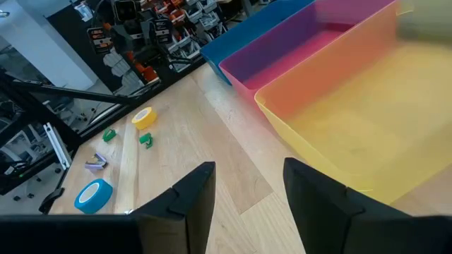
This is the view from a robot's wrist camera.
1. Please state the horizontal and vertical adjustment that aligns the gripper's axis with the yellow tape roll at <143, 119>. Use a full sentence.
To line the gripper up with the yellow tape roll at <143, 119> in its own frame, it should move 17.2cm left and 8.3cm down.
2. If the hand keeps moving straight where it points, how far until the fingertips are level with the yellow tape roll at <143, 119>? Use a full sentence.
Counting only the direction the gripper points, the yellow tape roll at <143, 119> is ahead of the jaw tips by 32.0cm.
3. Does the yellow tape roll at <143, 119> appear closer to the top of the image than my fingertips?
Yes.
